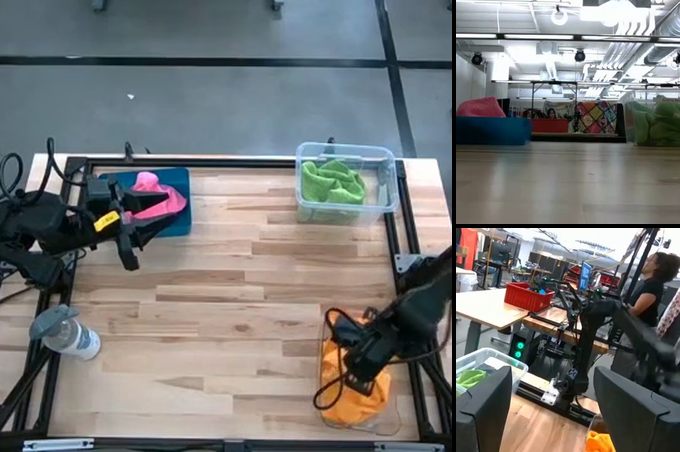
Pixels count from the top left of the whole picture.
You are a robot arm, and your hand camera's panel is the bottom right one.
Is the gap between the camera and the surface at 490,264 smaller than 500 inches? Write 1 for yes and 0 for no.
1
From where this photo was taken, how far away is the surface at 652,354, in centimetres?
47.8
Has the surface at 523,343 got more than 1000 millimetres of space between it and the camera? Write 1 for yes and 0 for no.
1
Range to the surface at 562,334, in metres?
1.795
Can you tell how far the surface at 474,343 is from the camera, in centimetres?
180.1
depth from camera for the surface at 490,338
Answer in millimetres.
3297
